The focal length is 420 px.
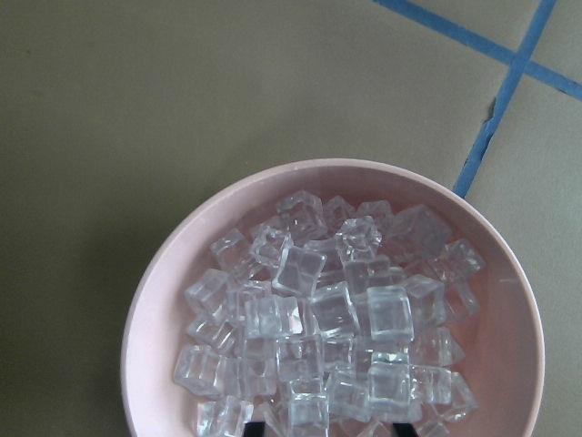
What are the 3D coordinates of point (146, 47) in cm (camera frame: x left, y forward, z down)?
(9.8, 28.4, -11.5)

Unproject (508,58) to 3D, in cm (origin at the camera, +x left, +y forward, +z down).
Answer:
(-15.0, 29.0, -11.0)

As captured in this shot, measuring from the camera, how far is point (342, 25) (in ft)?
0.940

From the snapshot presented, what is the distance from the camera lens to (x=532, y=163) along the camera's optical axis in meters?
0.296

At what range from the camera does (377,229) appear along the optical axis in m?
0.235

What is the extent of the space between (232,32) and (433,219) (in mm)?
182

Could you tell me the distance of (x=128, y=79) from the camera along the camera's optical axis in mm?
285

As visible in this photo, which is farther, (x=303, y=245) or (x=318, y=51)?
(x=318, y=51)

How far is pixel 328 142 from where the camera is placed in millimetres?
291

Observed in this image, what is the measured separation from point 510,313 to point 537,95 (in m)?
0.167

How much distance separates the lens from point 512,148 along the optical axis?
0.966 ft

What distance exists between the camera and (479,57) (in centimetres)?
29.0

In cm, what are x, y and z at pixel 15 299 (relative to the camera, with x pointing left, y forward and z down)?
(19.3, 29.2, 5.8)

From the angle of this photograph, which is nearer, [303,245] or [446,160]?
[303,245]

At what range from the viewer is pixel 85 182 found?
0.948ft

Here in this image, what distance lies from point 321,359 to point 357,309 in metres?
0.036

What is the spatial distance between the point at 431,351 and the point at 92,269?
8.95 inches

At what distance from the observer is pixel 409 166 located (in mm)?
294

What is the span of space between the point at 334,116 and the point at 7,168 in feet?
0.744
